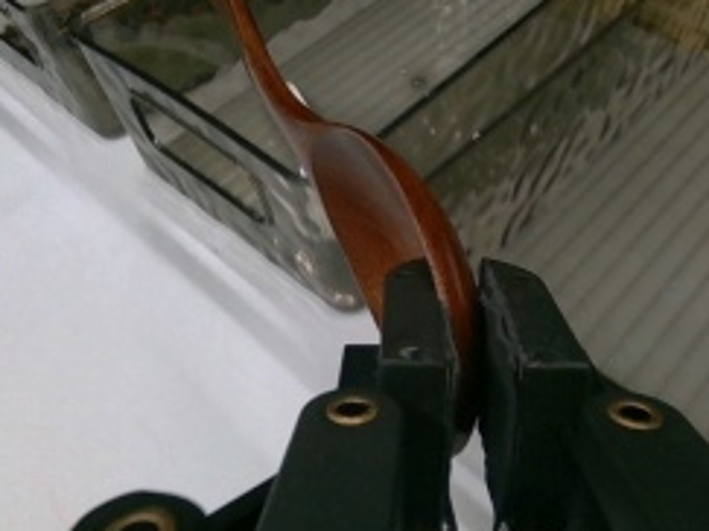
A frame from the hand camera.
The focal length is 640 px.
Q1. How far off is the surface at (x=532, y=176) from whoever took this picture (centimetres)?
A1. 23.9 cm

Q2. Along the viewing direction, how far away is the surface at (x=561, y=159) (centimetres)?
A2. 25.1 cm

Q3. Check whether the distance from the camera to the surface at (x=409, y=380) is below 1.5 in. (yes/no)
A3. no

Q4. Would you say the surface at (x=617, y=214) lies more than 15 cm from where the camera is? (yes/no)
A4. yes

